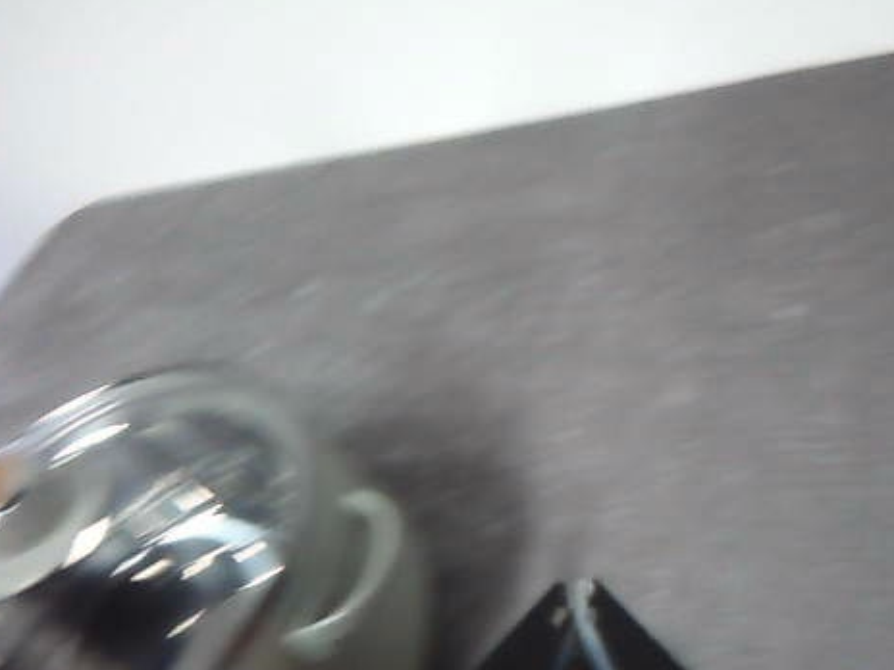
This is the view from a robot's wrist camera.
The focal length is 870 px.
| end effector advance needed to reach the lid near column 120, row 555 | 271 mm |
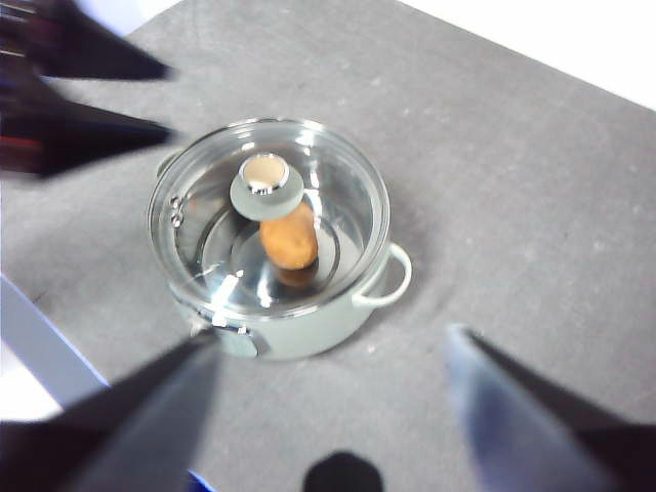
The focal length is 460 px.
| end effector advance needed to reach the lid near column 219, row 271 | 383 mm |
